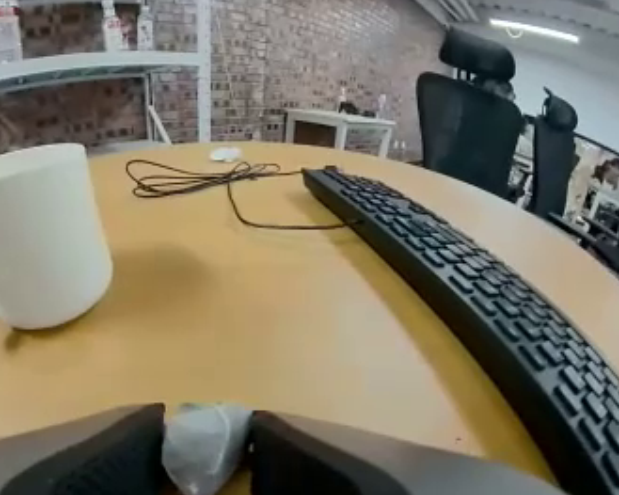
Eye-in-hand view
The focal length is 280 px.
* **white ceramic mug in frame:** yes
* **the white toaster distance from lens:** not found
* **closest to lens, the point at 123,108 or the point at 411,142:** the point at 123,108
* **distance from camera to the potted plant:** not in frame
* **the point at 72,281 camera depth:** 11.1 centimeters
